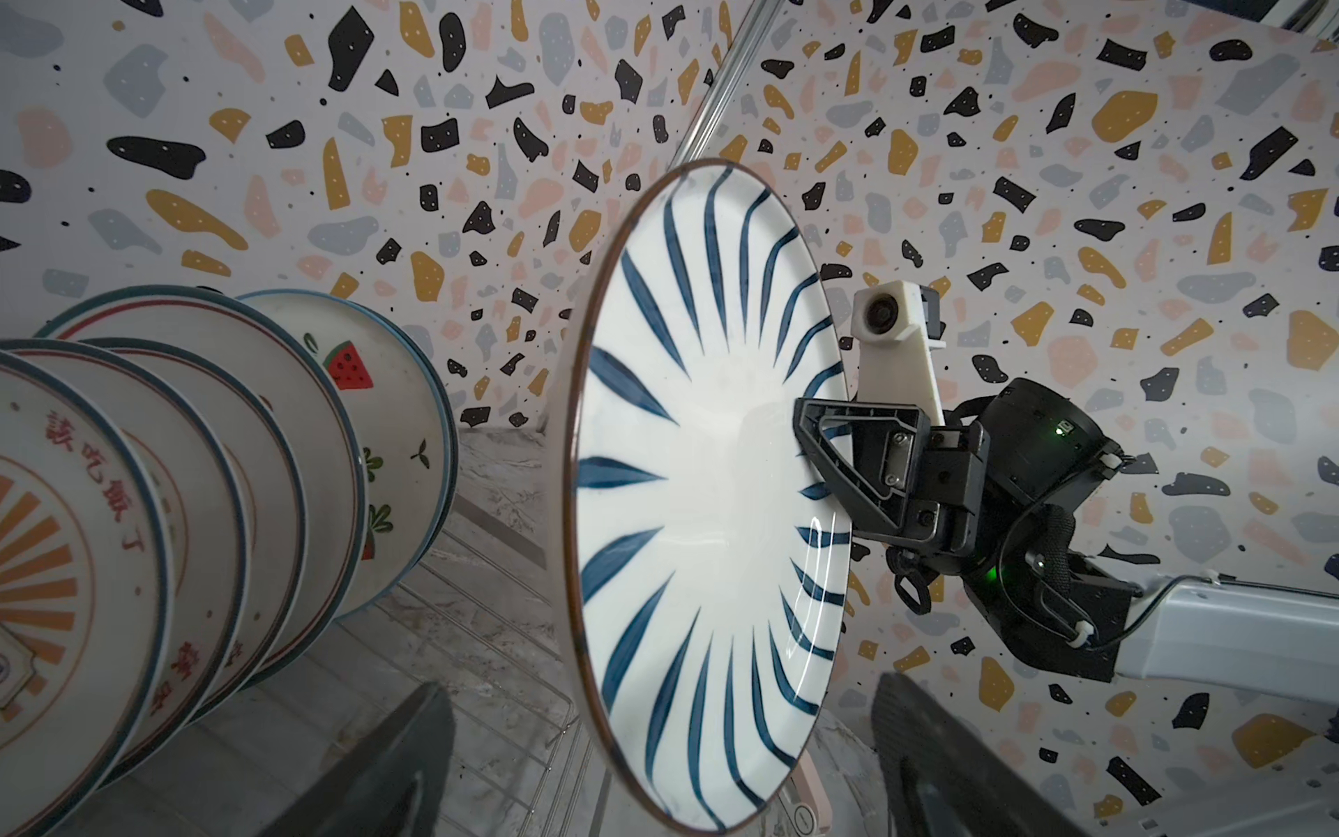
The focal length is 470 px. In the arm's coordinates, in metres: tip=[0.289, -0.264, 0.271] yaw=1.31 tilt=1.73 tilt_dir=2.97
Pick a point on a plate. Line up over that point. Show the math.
Plate: at (699, 542)
Spot straight below the gripper: (619, 772)
Gap right in the picture ≈ 0.014 m
Gap up in the picture ≈ 0.069 m
Picture right, in the arm's axes = (cos(yaw), sin(yaw)) = (cos(1.31), sin(1.31)) = (0.258, 0.966)
Picture up, in the arm's axes = (-sin(yaw), cos(yaw)) = (-0.966, 0.258)
Move = gap right · picture right + gap up · picture up = 0.014 · (0.258, 0.966) + 0.069 · (-0.966, 0.258) = (-0.063, 0.031) m
Goal = tip + move = (0.289, -0.264) + (-0.063, 0.031) = (0.226, -0.233) m
Length of the move = √((-0.063)² + 0.031²) = 0.070 m
Already lined up (within 0.02 m)? 0.070 ≥ 0.02, so no
